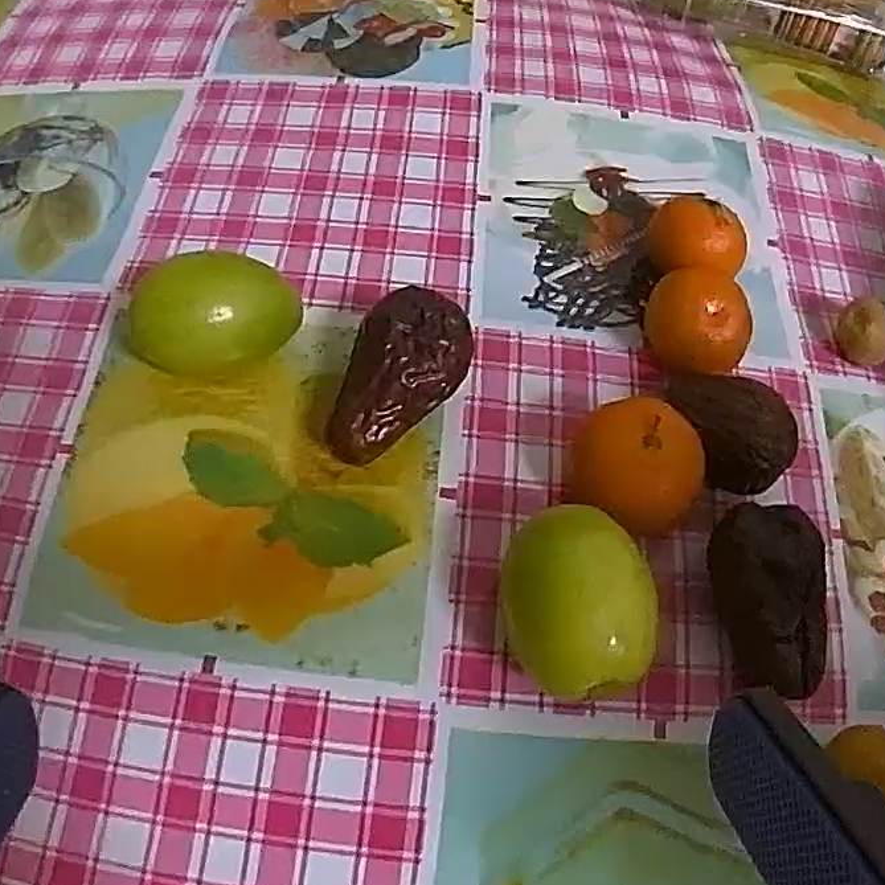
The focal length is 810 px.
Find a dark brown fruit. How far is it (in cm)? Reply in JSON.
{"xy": [408, 363], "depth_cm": 22.9}
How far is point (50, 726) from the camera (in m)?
0.20
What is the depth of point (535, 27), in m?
0.35
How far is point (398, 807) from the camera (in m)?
0.19
